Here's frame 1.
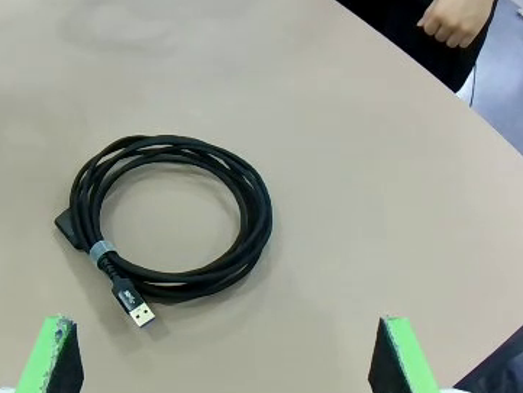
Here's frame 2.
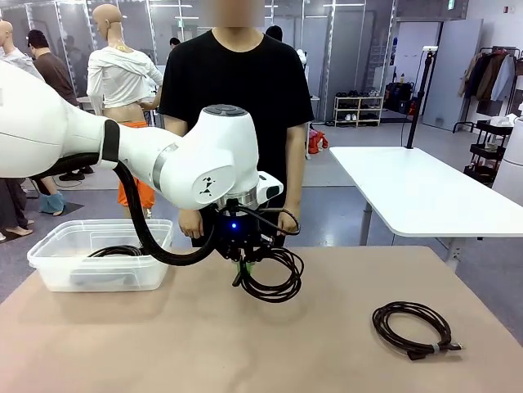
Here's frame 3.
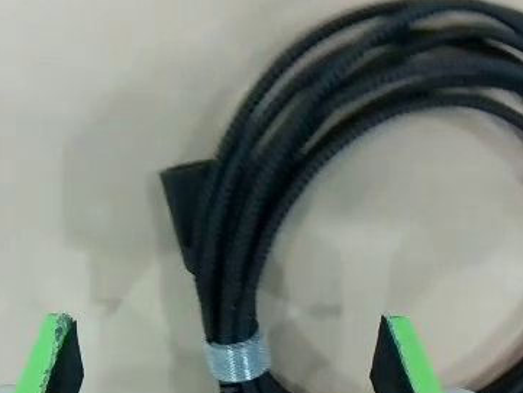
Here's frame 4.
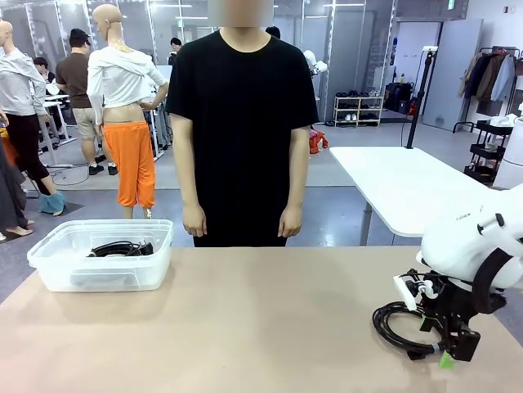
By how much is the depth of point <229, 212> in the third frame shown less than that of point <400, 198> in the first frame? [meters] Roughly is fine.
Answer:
0.31
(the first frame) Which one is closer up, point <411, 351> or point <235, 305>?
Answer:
point <411, 351>
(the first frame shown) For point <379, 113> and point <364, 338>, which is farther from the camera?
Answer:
point <379, 113>
